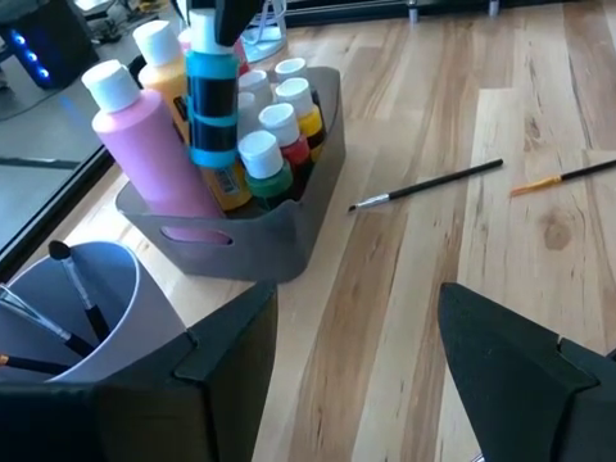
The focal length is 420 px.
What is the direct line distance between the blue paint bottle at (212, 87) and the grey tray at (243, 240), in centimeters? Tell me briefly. Straight line: 10.0 cm.
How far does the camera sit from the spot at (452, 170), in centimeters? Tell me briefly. About 36.9 cm from the camera.
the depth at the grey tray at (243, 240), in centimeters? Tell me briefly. Depth: 28.7 cm.
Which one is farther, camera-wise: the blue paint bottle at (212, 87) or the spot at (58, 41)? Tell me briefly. The spot at (58, 41), I'd say.
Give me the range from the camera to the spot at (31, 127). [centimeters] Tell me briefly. Somewhere near 283.5 cm.
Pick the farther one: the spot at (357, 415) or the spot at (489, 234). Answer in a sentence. The spot at (489, 234) is the farther one.
